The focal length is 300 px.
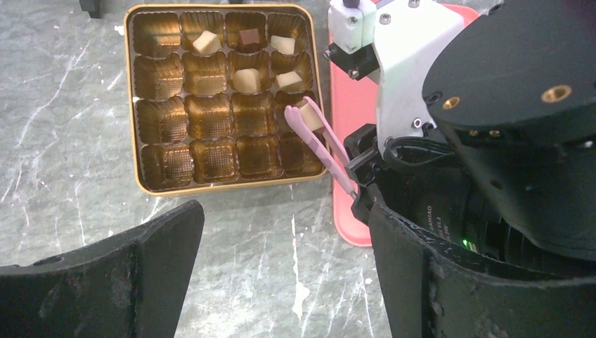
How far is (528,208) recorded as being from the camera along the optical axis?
0.082 meters

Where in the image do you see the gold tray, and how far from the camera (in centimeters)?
(211, 116), 33.0 centimeters

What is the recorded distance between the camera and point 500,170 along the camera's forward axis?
0.258 ft

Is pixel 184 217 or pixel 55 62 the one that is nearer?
pixel 184 217

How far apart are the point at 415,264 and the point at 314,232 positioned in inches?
10.30

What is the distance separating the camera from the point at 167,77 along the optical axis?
0.326m

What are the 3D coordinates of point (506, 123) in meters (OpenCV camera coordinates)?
(0.046, -0.010, 0.066)

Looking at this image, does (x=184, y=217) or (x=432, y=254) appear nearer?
(x=432, y=254)

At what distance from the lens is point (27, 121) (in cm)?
30.8

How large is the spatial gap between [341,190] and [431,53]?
229 mm

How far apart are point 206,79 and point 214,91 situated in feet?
0.049

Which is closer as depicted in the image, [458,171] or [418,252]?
[418,252]

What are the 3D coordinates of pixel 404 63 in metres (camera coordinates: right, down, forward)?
(0.049, -0.049, 0.137)

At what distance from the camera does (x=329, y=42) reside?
0.373 meters

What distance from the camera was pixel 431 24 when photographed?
139 mm

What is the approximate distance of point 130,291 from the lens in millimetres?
85

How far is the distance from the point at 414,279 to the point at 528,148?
0.156 feet

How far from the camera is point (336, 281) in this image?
1.140 feet
